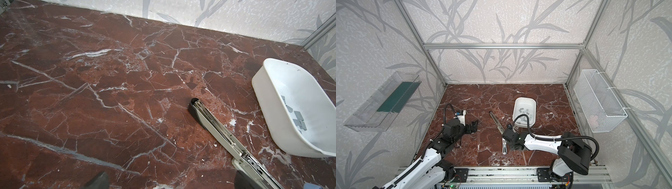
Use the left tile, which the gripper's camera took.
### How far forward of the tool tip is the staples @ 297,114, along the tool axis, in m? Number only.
0.243

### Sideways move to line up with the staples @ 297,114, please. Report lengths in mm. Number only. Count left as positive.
-357

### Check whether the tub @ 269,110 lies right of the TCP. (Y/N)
Y.

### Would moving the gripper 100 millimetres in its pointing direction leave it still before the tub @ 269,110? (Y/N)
Y.

